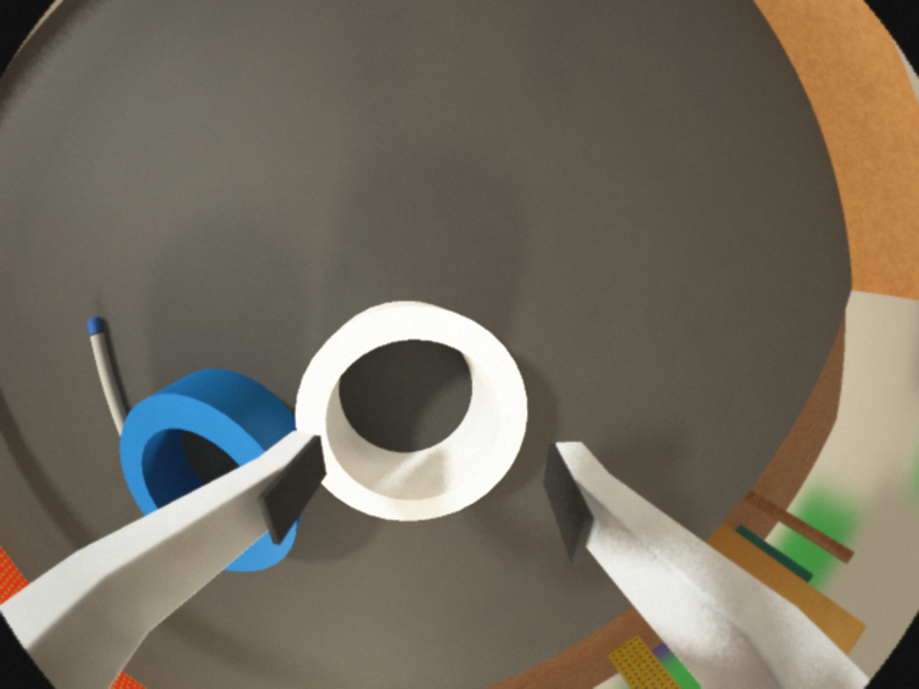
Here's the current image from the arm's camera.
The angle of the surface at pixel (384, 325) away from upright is 90°.
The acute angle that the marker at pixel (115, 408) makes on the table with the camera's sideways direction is 80°.
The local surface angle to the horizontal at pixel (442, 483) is 90°.
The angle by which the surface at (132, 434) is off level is 0°.
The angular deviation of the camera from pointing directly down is 16°.
